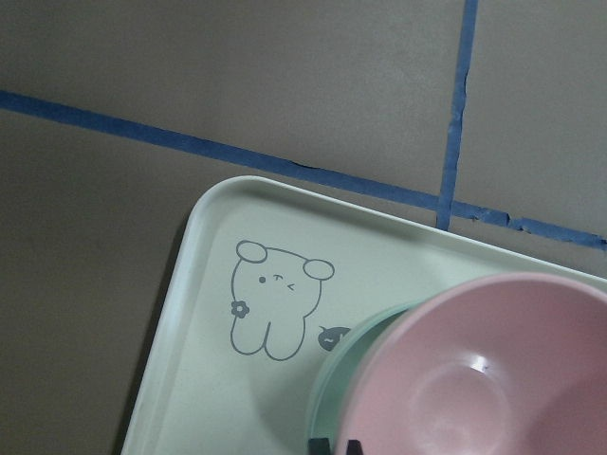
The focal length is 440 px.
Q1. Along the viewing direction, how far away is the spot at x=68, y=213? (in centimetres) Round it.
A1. 24

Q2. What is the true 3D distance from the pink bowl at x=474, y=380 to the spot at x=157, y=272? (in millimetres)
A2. 175

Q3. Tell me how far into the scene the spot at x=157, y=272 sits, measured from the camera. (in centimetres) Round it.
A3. 24

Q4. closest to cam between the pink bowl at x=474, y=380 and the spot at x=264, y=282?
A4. pink bowl at x=474, y=380

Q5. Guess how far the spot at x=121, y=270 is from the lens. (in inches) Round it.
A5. 9

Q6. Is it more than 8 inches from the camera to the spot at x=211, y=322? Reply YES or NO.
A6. YES

